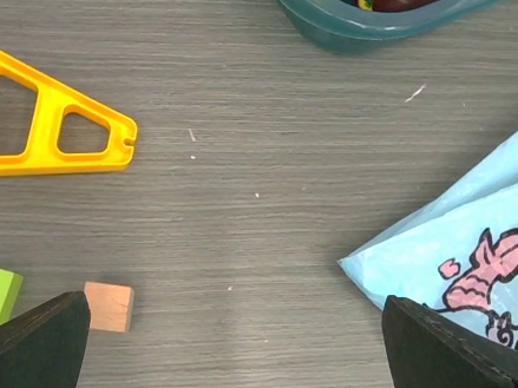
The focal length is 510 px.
Which way should the wrist camera pan, right or left, to bring the brown cube at (110, 304) to the middle of the image?
Answer:
left
If this image were displayed mirrored, would the brown cube at (110, 304) show up on the right or left half?
Answer:
right
